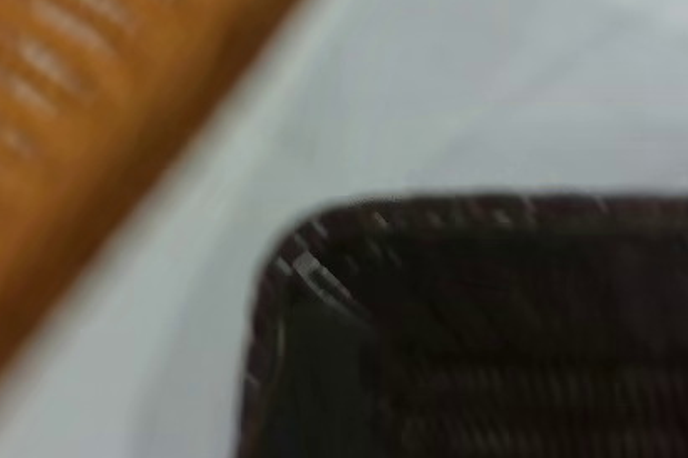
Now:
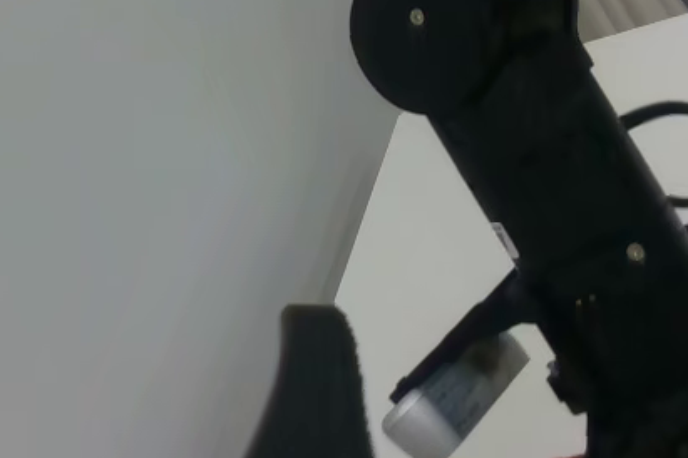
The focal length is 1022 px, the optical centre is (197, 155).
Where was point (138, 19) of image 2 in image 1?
out of view
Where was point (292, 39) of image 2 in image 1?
out of view
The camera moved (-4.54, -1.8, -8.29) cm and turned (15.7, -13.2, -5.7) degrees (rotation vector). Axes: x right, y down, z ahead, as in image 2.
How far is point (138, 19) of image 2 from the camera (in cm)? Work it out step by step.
Same point in image 1: out of view, so can't triangulate
Depth by eye ~ 87.5 cm
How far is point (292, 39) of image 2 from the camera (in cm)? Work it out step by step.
Same point in image 1: out of view, so can't triangulate
Depth by eye ~ 102.4 cm
